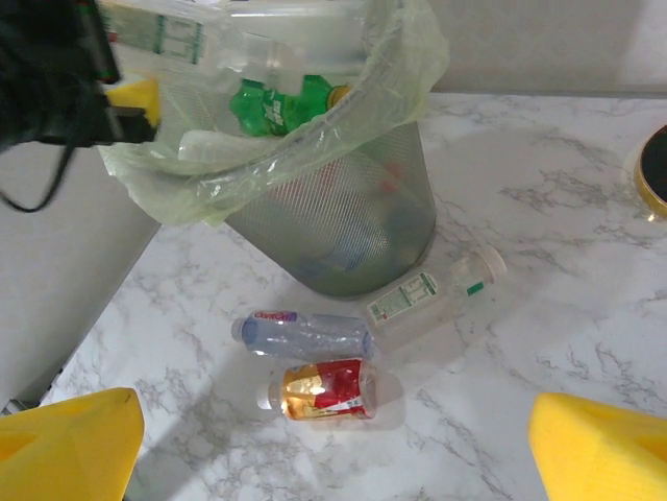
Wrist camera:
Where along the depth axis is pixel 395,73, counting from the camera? Approximately 29 centimetres.
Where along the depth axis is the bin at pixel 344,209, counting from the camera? Approximately 36 centimetres.
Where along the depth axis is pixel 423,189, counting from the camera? Approximately 45 centimetres.
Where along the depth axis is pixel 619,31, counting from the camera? Approximately 48 centimetres.
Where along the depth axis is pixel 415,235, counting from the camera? Approximately 46 centimetres.
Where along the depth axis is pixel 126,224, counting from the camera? Approximately 77 centimetres.
